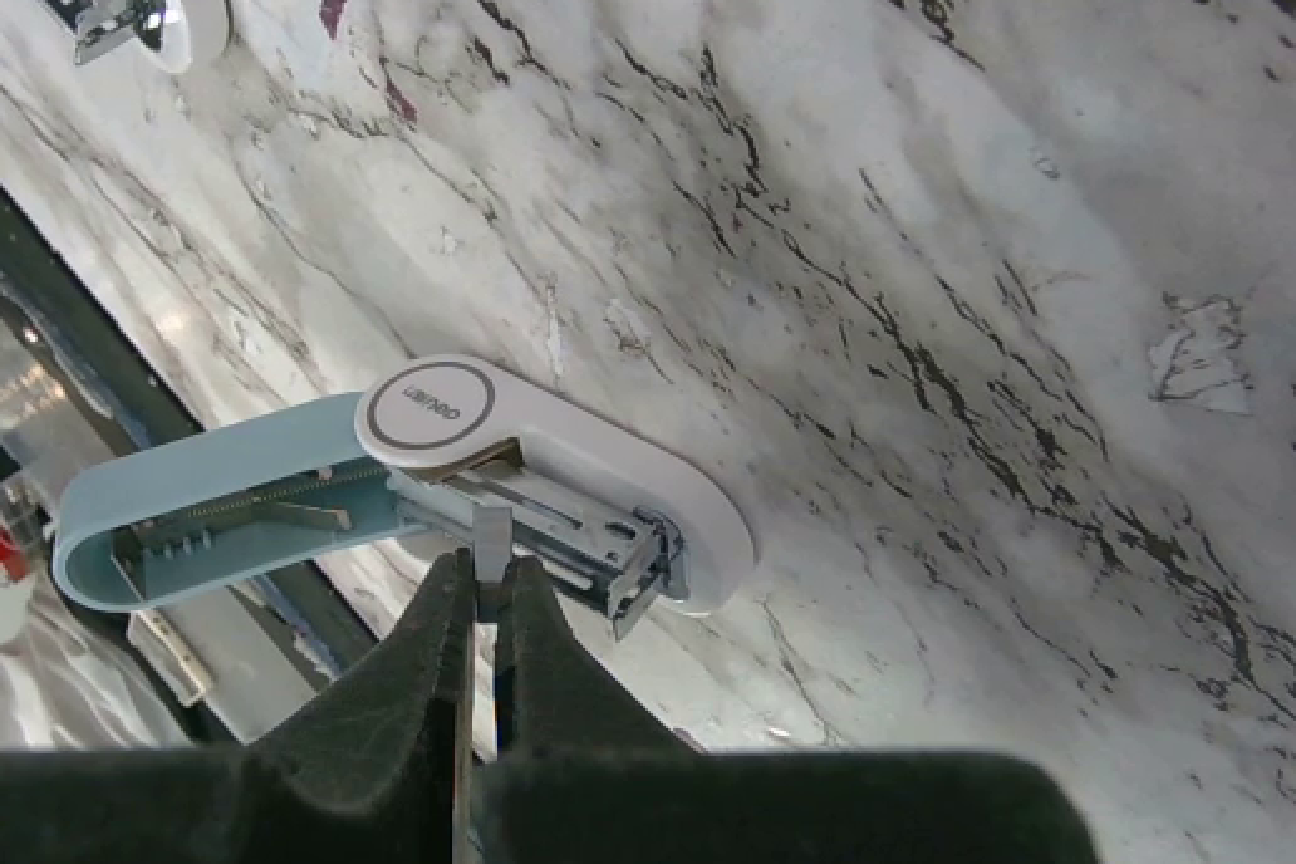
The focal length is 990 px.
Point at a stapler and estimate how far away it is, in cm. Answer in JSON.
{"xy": [458, 445], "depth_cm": 15.3}
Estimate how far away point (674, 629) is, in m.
0.179
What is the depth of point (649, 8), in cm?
10.1
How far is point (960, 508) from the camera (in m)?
0.113
